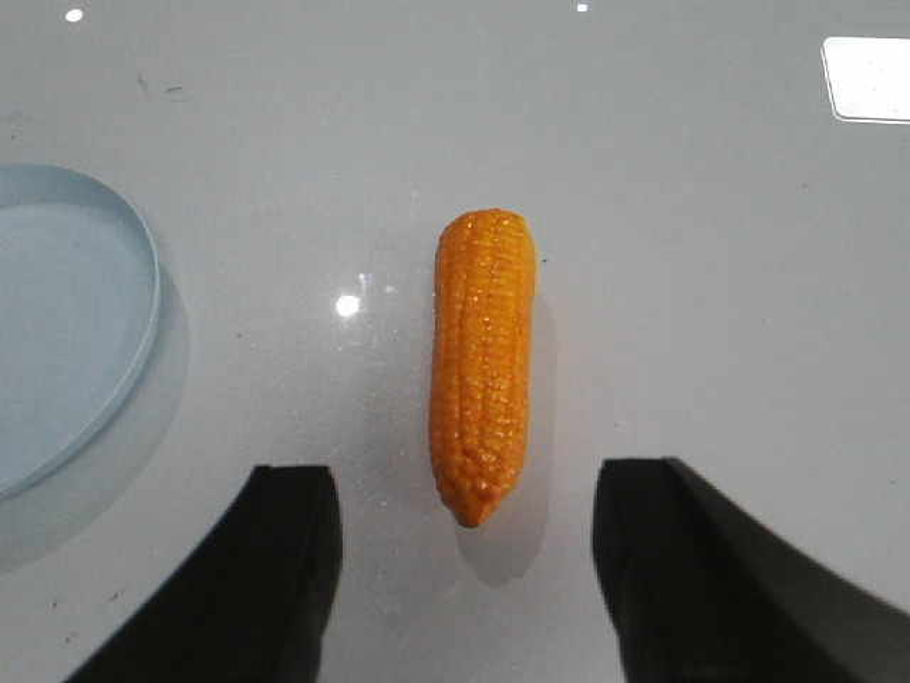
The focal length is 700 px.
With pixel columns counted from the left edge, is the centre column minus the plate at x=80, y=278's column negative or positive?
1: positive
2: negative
1: positive
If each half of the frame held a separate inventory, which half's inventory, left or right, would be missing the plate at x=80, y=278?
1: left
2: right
2: right
